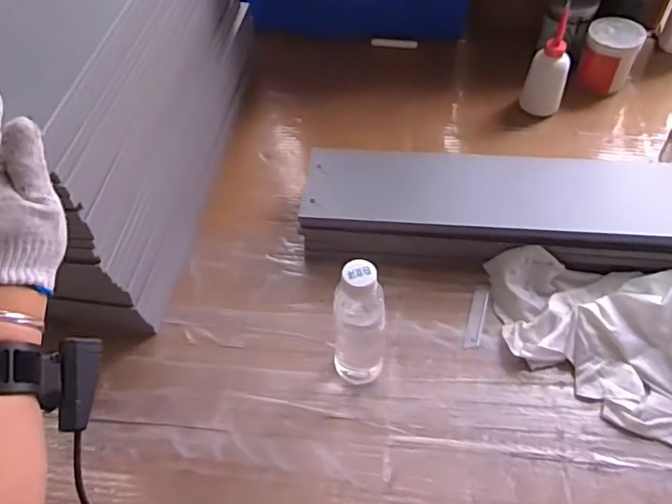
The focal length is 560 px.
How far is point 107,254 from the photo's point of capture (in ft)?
1.82

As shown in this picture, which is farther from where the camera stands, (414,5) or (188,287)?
(414,5)

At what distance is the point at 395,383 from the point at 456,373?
0.08 metres

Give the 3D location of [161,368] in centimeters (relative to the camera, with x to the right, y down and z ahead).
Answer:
(-20.7, 14.0, 66.0)

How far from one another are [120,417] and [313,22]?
78.6 centimetres

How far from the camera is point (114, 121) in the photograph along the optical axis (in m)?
0.53

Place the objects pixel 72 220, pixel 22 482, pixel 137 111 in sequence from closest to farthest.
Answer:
pixel 22 482 < pixel 72 220 < pixel 137 111

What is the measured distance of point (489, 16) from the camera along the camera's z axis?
110.3 cm

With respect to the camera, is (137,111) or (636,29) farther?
(636,29)

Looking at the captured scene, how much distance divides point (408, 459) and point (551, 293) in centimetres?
28.7

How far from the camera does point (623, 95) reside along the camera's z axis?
0.98 metres

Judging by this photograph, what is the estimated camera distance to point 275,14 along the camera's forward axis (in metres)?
1.06

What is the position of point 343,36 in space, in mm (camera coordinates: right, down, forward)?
(14, -408, 1081)

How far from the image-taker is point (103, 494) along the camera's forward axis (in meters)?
0.57

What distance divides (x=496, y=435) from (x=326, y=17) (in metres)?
0.81

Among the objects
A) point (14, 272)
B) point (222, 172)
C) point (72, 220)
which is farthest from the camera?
point (222, 172)

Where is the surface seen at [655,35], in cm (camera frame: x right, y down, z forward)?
(60.0, -40.4, 105.8)

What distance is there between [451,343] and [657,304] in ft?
0.80

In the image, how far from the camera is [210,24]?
80.1 centimetres

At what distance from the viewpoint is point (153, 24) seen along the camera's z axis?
23.54 inches

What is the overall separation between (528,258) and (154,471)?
50.6 cm

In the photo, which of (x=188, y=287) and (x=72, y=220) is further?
(x=188, y=287)

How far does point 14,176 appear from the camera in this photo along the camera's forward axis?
15.61 inches
